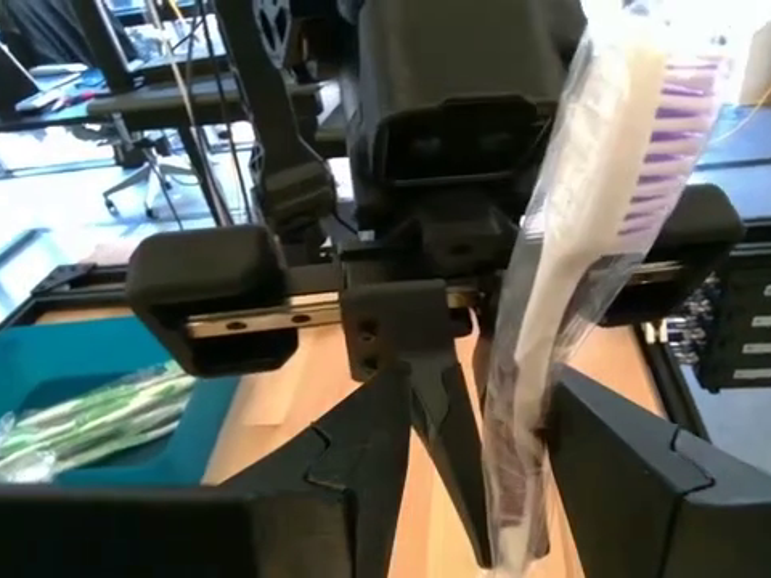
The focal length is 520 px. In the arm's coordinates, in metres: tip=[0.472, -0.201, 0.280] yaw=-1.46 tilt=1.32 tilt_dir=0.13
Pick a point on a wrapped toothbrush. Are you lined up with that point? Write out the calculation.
Wrapped toothbrush: at (583, 241)
Where the gripper would land if lowered straight down: (481, 511)
Error right in the image ≈ 0.017 m
Error up in the image ≈ -0.007 m (as if seen from straight overhead; perspective puts the point's pixel above the landing spot)
Image right, in the arm's axes = (cos(yaw), sin(yaw)) = (cos(-1.46), sin(-1.46)) = (0.111, -0.994)
Image up, in the arm's axes = (-sin(yaw), cos(yaw)) = (0.994, 0.111)
Move = error right × image right + error up × image up = 0.017 × (0.111, -0.994) + (-0.007) × (0.994, 0.111) = (-0.005, -0.018) m
Goal = tip + move = (0.472, -0.201) + (-0.005, -0.018) = (0.467, -0.219) m
Distance to move = √((-0.005)² + (-0.018)²) = 0.019 m
Lined up (within 0.02 m)? 0.019 < 0.02, so yes
